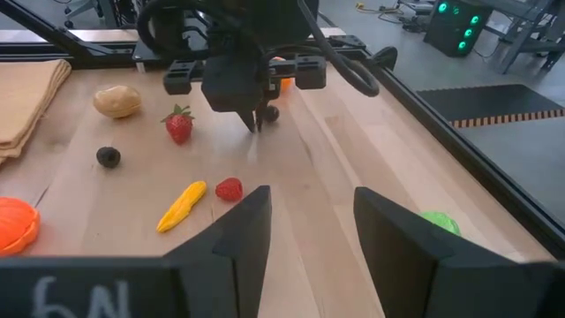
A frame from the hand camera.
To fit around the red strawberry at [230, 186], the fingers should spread 3 centimeters.
